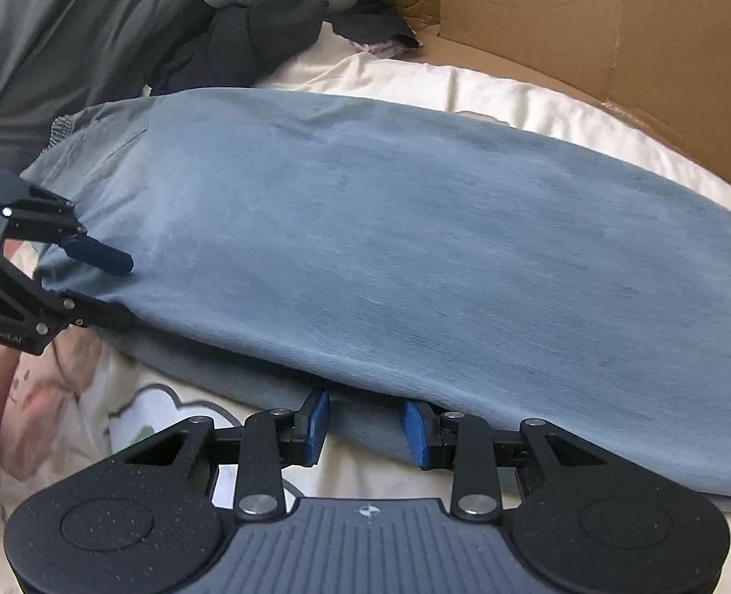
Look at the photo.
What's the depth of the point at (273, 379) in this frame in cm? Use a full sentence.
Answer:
As far as I can tell, the point at (273, 379) is 17.3 centimeters from the camera.
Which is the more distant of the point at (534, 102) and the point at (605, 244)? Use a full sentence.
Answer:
Ranking the point at (534, 102) and the point at (605, 244) by depth, the farther comes out as the point at (534, 102).
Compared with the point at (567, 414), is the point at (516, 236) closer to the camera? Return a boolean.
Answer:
false
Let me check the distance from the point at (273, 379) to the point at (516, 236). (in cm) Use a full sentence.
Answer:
Measured in 3D, the distance from the point at (273, 379) to the point at (516, 236) is 15.9 centimeters.
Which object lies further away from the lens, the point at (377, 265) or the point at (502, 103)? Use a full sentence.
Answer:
Measured from the camera, the farther of the point at (377, 265) and the point at (502, 103) is the point at (502, 103).
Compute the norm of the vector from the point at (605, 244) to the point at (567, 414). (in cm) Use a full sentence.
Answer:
The point at (605, 244) and the point at (567, 414) are 11.5 centimeters apart.
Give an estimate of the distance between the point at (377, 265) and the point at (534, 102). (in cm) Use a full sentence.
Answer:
The real-world distance between the point at (377, 265) and the point at (534, 102) is approximately 25.1 centimeters.
